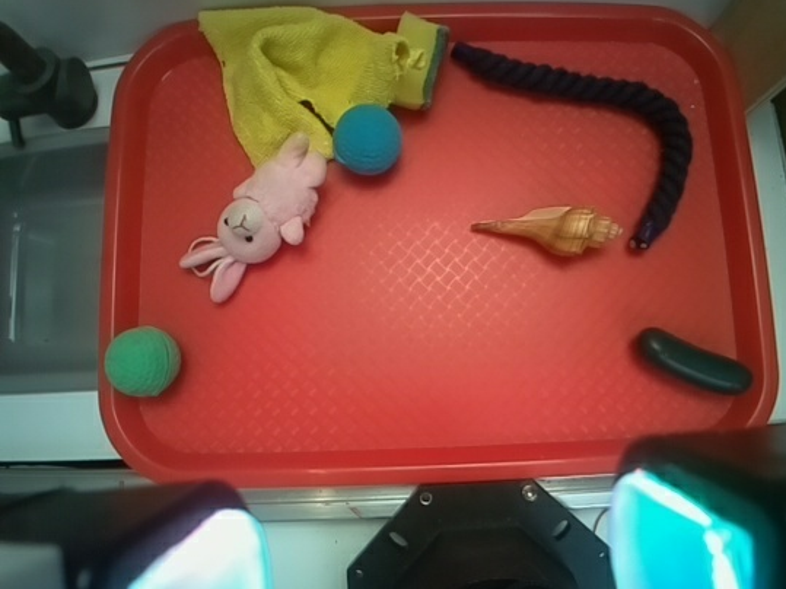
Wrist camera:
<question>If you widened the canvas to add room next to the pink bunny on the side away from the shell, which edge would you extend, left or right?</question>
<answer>Left.</answer>
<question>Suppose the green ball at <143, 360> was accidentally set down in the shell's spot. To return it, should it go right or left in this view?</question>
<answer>Left.</answer>
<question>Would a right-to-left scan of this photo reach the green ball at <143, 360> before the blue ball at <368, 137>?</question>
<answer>No.</answer>
